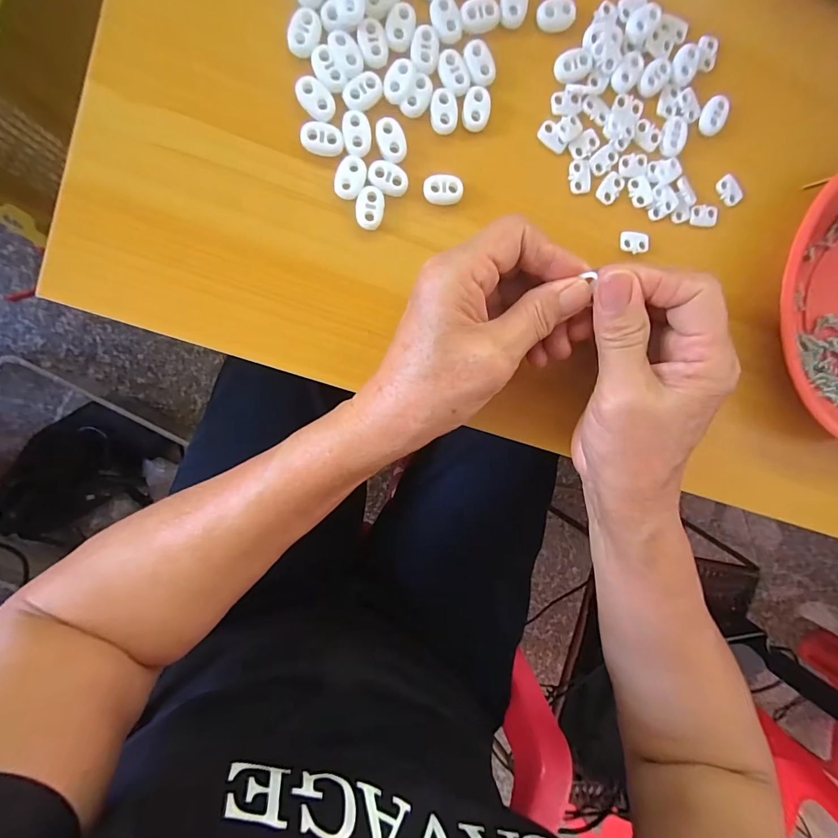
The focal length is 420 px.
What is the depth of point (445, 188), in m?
0.24
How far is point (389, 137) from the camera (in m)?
0.23
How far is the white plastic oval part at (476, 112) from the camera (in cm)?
23.7
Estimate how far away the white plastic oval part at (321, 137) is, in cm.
22.5
